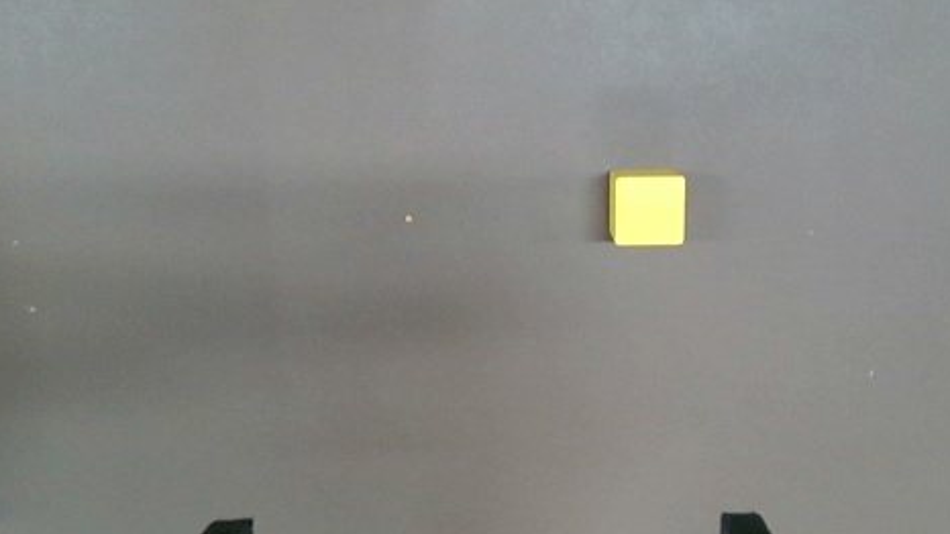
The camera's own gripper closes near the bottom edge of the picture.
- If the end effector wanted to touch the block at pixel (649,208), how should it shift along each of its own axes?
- 9.1 cm to the right, 3.8 cm up and 40.3 cm forward.
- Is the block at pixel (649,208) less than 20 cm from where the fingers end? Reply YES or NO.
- NO.
